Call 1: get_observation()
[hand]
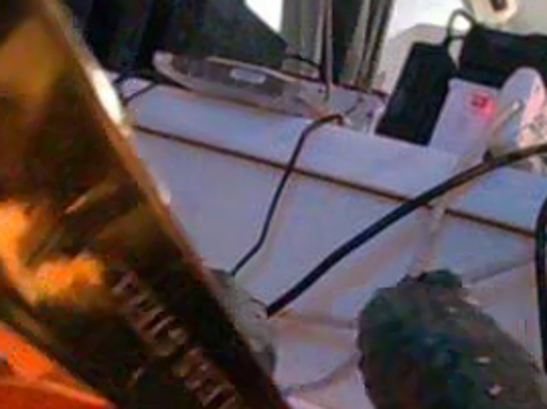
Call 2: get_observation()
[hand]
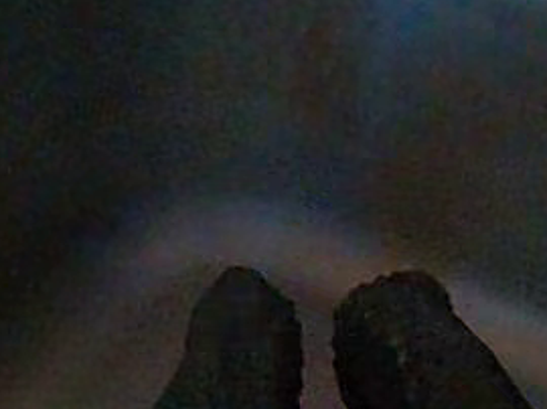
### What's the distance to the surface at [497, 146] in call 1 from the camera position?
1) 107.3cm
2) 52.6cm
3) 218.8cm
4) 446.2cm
2) 52.6cm

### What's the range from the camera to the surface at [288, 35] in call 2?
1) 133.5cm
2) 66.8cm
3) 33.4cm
3) 33.4cm

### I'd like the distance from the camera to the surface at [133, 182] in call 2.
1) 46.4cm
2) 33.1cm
2) 33.1cm

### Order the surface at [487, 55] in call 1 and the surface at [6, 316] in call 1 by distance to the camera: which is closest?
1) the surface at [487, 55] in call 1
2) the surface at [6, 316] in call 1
2) the surface at [6, 316] in call 1

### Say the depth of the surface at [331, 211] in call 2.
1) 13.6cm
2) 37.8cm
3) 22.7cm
2) 37.8cm

